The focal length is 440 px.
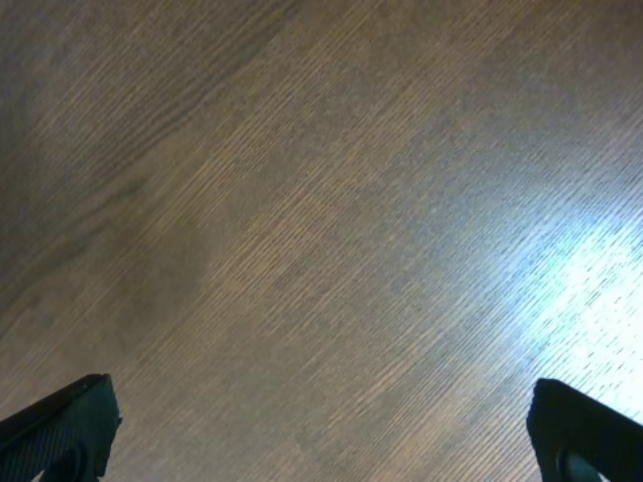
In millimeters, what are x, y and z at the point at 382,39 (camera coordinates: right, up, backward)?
(36, 118, -253)

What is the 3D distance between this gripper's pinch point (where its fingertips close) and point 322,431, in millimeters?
184

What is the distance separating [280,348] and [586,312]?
0.180 m

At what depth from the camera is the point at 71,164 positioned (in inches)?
10.31

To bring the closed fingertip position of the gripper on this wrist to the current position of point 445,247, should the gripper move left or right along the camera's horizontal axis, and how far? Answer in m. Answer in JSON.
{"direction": "right", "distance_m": 0.073}

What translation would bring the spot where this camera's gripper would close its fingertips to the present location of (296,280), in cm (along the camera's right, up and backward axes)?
(-1.4, 1.1, -16.3)

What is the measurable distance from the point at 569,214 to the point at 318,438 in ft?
0.650

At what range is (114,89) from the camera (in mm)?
260

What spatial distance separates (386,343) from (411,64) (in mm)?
164

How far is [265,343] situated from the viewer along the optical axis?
26.0 cm

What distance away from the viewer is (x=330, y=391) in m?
0.259

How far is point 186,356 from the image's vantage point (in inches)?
10.32

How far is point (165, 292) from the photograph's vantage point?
0.858 feet

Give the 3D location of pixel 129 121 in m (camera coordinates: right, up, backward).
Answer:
(-0.116, 0.072, -0.260)

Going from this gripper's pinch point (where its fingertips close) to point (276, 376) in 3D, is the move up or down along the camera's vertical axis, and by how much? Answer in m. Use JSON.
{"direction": "down", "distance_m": 0.047}

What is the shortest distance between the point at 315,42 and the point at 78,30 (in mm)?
144

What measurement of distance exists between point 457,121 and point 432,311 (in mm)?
112

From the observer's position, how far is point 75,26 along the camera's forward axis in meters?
0.260

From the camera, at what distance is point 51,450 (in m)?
0.074

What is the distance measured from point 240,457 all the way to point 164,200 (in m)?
0.162

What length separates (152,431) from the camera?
0.264 m

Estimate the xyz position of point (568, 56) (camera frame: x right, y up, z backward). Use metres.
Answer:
(0.143, 0.106, -0.249)
